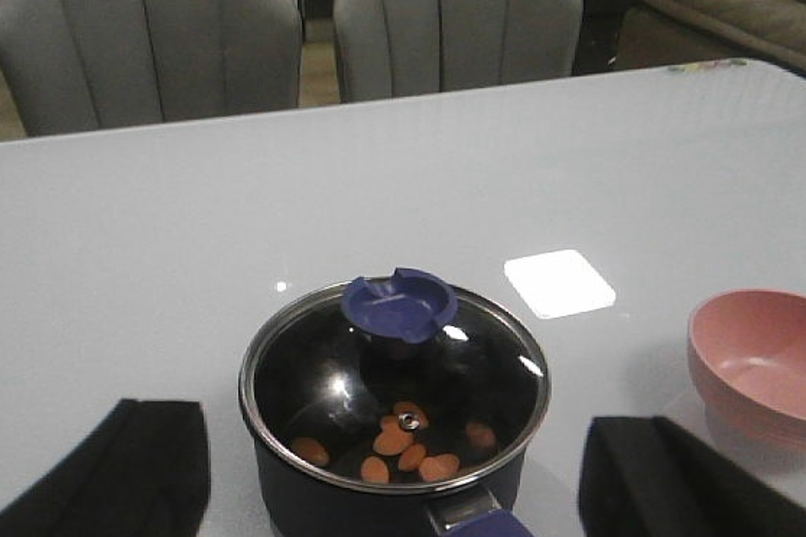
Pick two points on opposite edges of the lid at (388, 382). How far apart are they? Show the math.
Physical size ≈ 16.7 cm
Endpoints: (262, 327), (526, 442)
Size in pixels = sqrt((526 - 262)^2 + (442 - 327)^2) = 288 px
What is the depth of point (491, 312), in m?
0.437
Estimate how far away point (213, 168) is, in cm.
77.4
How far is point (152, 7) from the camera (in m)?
1.223
